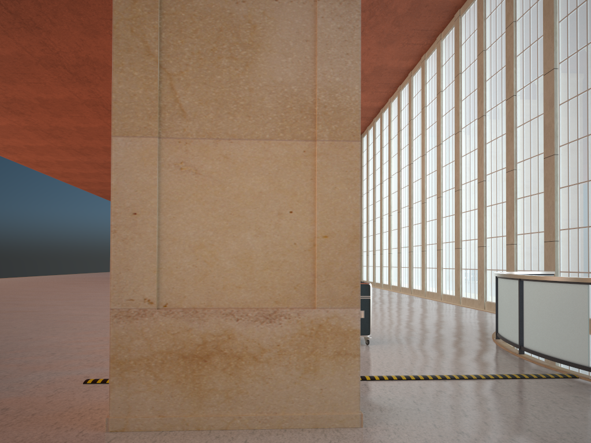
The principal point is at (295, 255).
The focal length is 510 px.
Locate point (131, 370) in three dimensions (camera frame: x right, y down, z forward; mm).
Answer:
(-1954, 1375, 6100)

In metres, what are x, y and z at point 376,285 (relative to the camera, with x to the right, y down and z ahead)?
(8.37, 3.12, 52.69)

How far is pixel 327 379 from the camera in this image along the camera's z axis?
6.25m

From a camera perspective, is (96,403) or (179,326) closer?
(179,326)

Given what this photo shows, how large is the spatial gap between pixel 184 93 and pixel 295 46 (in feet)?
4.89

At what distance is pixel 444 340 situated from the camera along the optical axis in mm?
13349

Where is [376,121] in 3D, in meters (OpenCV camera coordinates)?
(8.45, -13.92, 53.22)

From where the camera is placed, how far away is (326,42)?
6321mm

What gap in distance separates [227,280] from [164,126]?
2024 millimetres

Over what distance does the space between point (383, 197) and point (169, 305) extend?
1795 inches

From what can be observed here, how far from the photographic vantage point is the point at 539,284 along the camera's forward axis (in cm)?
1038

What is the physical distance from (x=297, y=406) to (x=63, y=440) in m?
2.68

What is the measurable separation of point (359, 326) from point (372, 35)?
32.4m

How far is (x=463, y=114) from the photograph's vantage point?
30.4 metres

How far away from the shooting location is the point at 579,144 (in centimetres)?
1925

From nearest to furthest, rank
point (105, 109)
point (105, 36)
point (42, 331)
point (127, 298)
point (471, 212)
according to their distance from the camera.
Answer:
point (127, 298), point (42, 331), point (471, 212), point (105, 36), point (105, 109)

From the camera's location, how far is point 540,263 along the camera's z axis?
21918 mm

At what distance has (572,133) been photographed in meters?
19.7

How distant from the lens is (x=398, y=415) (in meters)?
6.74

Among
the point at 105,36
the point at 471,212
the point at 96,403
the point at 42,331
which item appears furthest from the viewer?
the point at 105,36

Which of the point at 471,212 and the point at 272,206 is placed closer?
the point at 272,206

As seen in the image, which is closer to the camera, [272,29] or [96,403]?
[272,29]

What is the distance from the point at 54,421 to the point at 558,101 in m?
21.4
